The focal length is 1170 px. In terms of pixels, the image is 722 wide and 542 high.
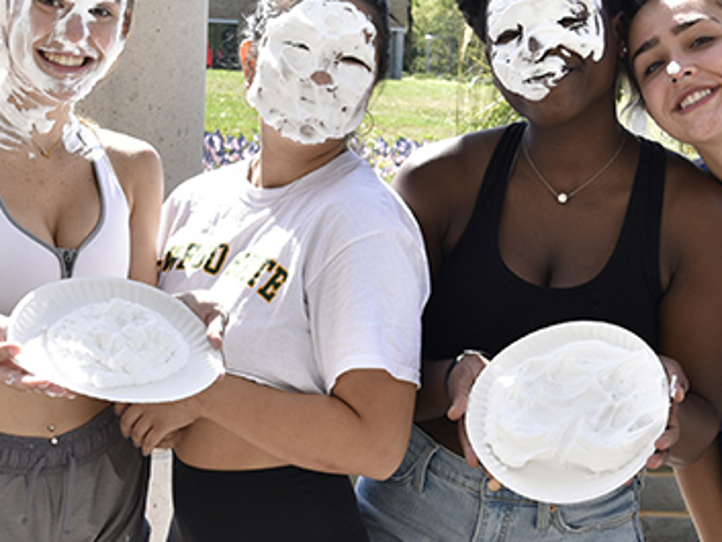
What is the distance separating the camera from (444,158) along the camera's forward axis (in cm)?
265

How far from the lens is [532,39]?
101 inches

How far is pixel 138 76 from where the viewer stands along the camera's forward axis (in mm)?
4156

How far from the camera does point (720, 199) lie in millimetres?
2534

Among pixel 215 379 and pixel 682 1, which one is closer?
pixel 215 379

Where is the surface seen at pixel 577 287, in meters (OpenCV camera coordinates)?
(0.43, 0.03, 2.44)

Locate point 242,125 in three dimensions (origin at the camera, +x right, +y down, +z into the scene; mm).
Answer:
(-1110, -1360, 10894)

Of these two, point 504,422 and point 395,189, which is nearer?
point 504,422

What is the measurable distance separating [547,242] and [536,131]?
0.92 feet

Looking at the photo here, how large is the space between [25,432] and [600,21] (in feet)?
4.90

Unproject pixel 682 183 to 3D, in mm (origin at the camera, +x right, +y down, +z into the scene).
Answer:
(650, -183, 2523)

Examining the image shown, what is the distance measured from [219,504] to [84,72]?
0.95 meters

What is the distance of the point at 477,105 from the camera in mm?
8595

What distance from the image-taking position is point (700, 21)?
2.53m

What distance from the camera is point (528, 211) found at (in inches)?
100

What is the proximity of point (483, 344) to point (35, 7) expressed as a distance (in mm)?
1176

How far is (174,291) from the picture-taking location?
2.46 m

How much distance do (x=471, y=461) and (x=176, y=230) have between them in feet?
2.64

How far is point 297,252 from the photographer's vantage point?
2.31m

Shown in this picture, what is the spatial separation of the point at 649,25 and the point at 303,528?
128 centimetres
